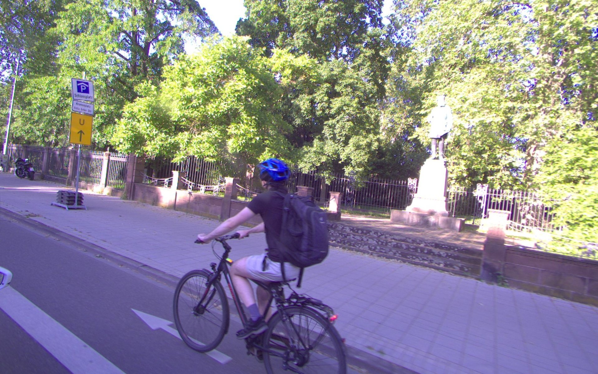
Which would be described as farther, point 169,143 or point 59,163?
point 59,163

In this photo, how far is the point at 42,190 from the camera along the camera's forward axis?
46.9 ft

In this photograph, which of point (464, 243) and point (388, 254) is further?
point (464, 243)

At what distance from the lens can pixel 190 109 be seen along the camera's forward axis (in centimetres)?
1047

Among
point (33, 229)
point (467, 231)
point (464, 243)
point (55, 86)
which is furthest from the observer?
point (55, 86)

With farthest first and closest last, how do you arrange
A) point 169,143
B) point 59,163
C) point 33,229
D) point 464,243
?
point 59,163, point 169,143, point 464,243, point 33,229

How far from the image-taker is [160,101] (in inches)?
445

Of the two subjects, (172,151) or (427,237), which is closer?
(427,237)

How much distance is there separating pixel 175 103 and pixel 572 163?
12.5m

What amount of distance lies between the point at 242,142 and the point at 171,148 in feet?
11.2

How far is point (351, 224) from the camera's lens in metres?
10.3

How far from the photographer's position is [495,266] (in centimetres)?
637

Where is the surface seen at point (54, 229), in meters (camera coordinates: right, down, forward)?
(-5.40, 0.73, 6.75)

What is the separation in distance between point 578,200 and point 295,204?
32.9ft

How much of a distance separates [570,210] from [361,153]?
579 inches

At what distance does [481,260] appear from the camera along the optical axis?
23.6ft

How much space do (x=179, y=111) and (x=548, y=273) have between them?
1100 cm

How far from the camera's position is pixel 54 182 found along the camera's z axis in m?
18.2

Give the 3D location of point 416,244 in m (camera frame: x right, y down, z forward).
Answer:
(3.13, 1.26, 8.29)

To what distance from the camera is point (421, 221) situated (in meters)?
12.5

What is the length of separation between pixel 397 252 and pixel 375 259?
79 cm

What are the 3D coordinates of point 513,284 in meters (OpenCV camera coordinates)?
(4.34, 1.75, 6.26)

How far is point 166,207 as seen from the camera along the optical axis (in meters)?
12.4
